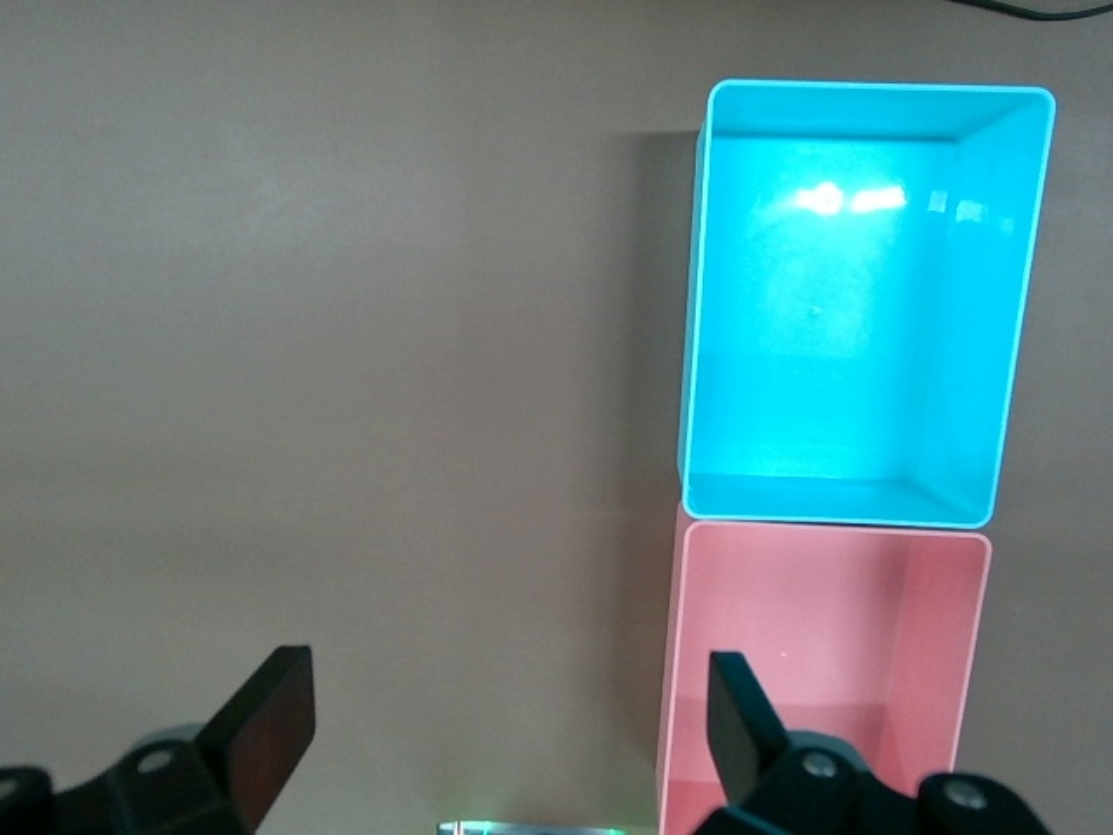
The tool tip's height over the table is 45.3 cm.
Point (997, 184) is 5.4 cm above the table.
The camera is 60.2 cm above the table.
